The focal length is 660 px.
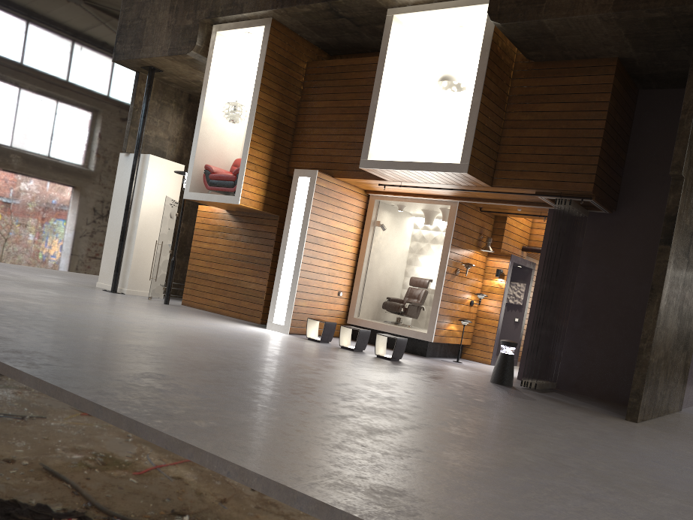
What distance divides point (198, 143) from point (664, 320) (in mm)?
9065

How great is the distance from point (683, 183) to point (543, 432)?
13.7ft

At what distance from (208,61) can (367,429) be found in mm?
10336

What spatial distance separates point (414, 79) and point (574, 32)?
325 cm

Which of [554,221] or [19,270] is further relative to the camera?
[19,270]

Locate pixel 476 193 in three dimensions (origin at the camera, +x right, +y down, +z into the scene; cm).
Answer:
(226, -115, 1172)

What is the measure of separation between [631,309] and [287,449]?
825 centimetres

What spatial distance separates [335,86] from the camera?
42.9 feet

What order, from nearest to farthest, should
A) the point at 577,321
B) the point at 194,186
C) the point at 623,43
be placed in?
the point at 623,43
the point at 577,321
the point at 194,186

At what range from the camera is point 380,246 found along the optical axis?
1406cm

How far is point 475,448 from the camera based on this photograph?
5.20 m

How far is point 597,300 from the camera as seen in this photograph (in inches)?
434

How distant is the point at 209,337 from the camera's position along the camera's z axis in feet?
30.9

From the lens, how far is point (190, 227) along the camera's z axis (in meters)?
17.2

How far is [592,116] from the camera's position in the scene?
33.1 feet

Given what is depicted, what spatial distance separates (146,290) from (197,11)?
20.3 feet

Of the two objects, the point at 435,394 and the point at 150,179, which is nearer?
the point at 435,394

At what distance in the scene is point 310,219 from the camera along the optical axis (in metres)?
12.4

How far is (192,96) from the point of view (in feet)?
55.1

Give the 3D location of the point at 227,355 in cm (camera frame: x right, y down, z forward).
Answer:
(-145, 115, 797)

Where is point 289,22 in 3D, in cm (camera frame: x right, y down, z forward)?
(-108, -444, 1278)

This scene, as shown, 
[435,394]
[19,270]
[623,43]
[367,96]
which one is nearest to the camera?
[435,394]

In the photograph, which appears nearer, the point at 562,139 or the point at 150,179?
the point at 562,139
